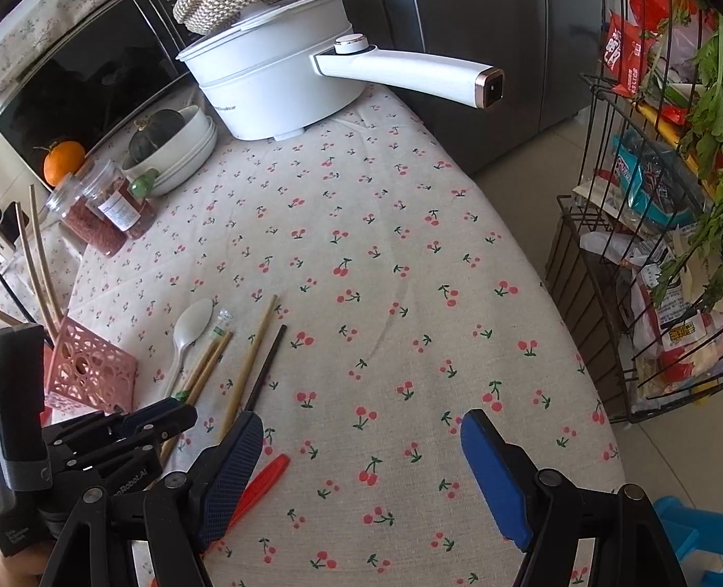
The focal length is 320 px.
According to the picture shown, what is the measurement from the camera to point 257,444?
0.337 ft

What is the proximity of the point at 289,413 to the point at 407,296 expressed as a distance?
0.114m

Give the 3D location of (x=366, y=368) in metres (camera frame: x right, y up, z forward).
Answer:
(0.003, -0.049, 0.203)

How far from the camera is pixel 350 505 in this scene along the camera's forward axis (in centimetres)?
15.7

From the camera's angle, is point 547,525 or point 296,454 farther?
point 296,454

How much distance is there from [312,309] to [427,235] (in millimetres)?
106

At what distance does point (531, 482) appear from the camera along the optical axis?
66 mm

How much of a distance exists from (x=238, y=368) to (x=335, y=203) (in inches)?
6.73

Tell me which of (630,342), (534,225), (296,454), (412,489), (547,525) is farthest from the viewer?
(534,225)

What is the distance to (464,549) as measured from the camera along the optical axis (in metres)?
0.125

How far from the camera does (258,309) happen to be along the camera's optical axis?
0.251 meters

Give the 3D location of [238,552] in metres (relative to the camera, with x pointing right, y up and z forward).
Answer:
(-0.085, -0.172, 0.150)

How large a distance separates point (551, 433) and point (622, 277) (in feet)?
0.728

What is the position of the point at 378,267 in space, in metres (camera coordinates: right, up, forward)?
(0.013, 0.020, 0.243)

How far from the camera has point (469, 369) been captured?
0.603 ft

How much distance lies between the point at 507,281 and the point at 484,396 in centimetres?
8.4

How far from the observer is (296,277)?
25.8 centimetres

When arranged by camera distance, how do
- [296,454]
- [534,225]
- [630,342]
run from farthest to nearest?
1. [534,225]
2. [630,342]
3. [296,454]

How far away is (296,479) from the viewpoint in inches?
6.81

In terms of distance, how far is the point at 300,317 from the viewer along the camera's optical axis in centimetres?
23.7

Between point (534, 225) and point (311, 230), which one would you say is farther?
point (534, 225)

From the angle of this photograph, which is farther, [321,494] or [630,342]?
[630,342]

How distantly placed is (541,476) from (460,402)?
110 mm
